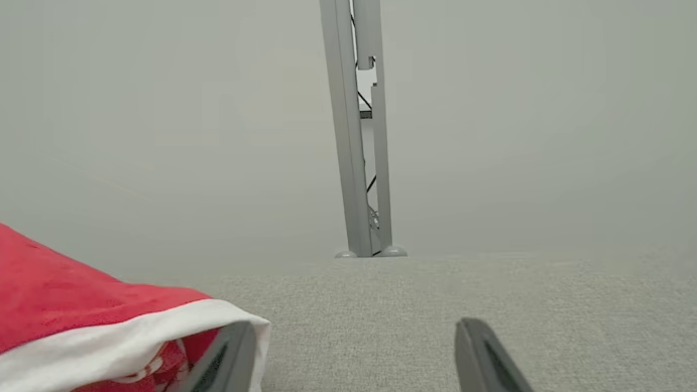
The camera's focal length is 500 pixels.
[request] In terms of depth, which comes first from the camera: the spot at pixel (x=118, y=385) or the spot at pixel (x=280, y=154)?
a) the spot at pixel (x=280, y=154)
b) the spot at pixel (x=118, y=385)
[reply] b
[request] Can you tell how far the spot at pixel (x=114, y=164) is from the camera?
a) 223.8 centimetres
b) 126.3 centimetres
c) 71.2 centimetres
d) 40.2 centimetres
[reply] c
[request] For this image, determine the depth of the spot at pixel (x=597, y=283).
a) 21.3 centimetres
b) 35.7 centimetres
[reply] b
[request] Which object lies further away from the lens, the spot at pixel (x=252, y=256) or the spot at pixel (x=623, y=313)?
a) the spot at pixel (x=623, y=313)
b) the spot at pixel (x=252, y=256)
[reply] b
